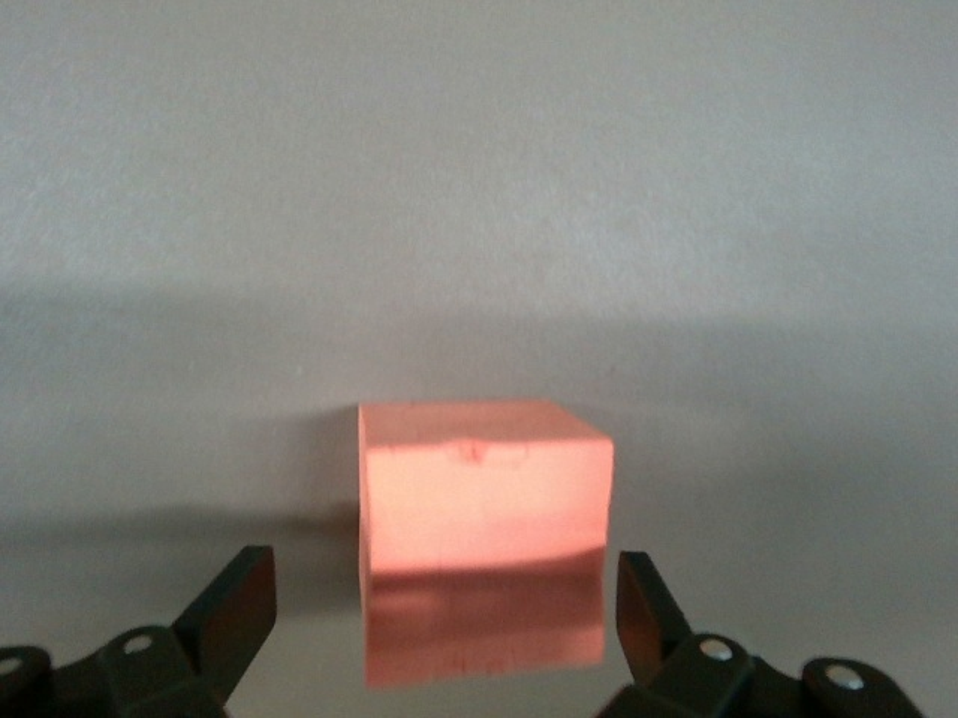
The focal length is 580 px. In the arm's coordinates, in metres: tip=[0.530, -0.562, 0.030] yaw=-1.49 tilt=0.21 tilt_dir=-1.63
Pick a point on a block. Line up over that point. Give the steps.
Block: at (484, 494)
Going straight down, the gripper lands at: (447, 584)
Gap right in the image ~ 0.006 m
Gap up in the image ~ 0.036 m
Image right, in the arm's axes = (cos(yaw), sin(yaw)) = (cos(-1.49), sin(-1.49)) = (0.081, -0.997)
Image up, in the arm's axes = (-sin(yaw), cos(yaw)) = (0.997, 0.081)
Move = gap right * image right + gap up * image up = 0.006 * (0.081, -0.997) + 0.036 * (0.997, 0.081) = (0.036, -0.003) m
Target = tip + move = (0.530, -0.562) + (0.036, -0.003) = (0.566, -0.565) m
Length of the move = sqrt(0.036**2 + (-0.003)**2) = 0.036 m
Lined up to begin with (within 0.02 m)? 0.036 >= 0.02, so no
